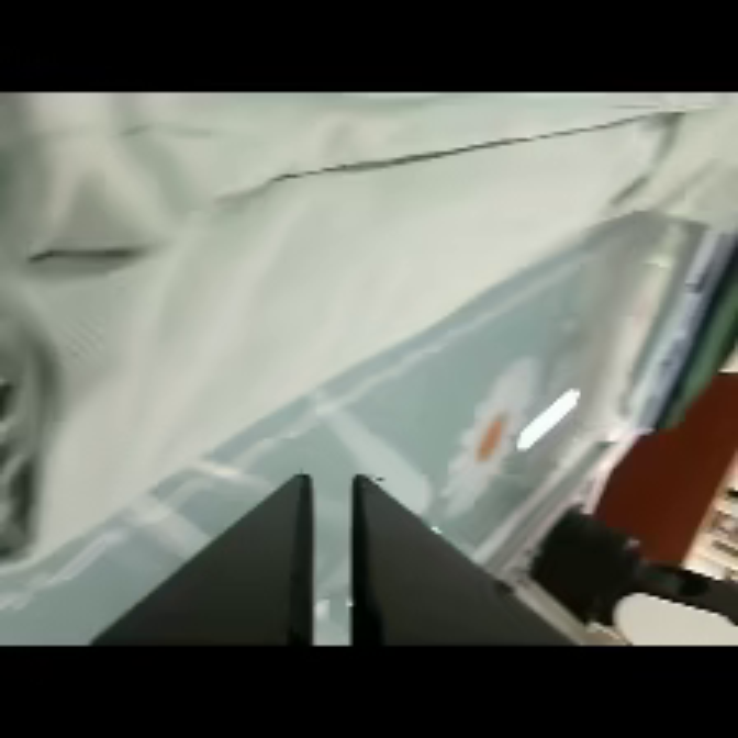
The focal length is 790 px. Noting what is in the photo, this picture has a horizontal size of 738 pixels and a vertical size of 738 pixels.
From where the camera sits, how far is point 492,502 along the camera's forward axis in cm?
59.9

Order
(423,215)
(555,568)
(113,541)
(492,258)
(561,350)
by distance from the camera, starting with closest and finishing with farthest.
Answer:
(113,541) → (423,215) → (492,258) → (561,350) → (555,568)

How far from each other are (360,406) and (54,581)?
16.0cm

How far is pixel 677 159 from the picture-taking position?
57.9cm

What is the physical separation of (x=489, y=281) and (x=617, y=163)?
14.8 centimetres

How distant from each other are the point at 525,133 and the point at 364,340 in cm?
12.8

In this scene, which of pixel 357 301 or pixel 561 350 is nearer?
pixel 357 301

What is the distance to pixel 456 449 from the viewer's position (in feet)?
1.59

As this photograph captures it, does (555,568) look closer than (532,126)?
No

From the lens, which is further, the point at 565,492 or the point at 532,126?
the point at 565,492

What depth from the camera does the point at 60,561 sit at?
0.23 metres

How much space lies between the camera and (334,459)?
35.7 centimetres

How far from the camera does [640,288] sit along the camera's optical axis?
2.370ft

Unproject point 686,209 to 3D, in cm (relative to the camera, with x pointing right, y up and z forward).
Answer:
(28.9, 14.5, 66.6)

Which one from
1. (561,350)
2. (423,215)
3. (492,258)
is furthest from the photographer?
(561,350)

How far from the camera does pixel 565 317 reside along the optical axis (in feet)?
1.84

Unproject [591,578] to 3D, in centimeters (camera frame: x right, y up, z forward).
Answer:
(23.0, -18.3, 73.7)

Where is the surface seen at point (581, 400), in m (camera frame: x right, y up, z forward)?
(0.213, -0.017, 0.710)

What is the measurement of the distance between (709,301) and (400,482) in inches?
28.36

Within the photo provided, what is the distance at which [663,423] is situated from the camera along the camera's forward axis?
1.09m

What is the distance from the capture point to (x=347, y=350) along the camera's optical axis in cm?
31.1

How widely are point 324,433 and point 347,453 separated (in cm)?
3.0
